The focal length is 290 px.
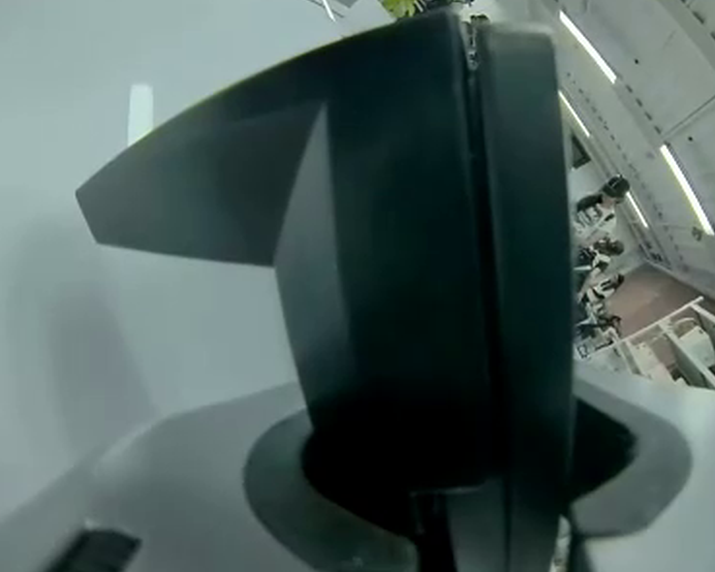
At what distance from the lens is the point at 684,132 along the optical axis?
1.75 metres

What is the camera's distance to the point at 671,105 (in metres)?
1.71

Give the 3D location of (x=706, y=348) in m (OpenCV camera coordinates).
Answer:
(2.988, 0.810, 1.493)

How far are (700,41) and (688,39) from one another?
106 millimetres

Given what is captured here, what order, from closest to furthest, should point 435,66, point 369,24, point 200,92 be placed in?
1. point 435,66
2. point 200,92
3. point 369,24

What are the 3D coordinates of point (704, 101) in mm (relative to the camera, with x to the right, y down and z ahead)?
(3301, -1712, 1166)

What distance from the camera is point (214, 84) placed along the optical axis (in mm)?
172

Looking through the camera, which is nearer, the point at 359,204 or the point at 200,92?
the point at 359,204

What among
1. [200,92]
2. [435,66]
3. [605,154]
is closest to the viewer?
[435,66]

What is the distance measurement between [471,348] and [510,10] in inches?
229.73

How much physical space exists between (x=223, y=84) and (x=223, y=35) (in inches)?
2.33

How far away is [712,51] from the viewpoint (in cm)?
68.6

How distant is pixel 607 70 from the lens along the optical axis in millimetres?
2120

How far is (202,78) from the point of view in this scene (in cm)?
16.6

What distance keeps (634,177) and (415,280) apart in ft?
20.95

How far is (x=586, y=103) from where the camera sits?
3.67m

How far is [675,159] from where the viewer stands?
6.399 ft

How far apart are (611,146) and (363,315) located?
638.5cm

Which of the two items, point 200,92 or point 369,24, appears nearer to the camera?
point 200,92

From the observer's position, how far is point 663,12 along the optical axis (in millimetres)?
851

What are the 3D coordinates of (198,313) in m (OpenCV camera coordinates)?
(-0.067, 0.013, 0.130)

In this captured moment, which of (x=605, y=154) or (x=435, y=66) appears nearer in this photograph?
(x=435, y=66)
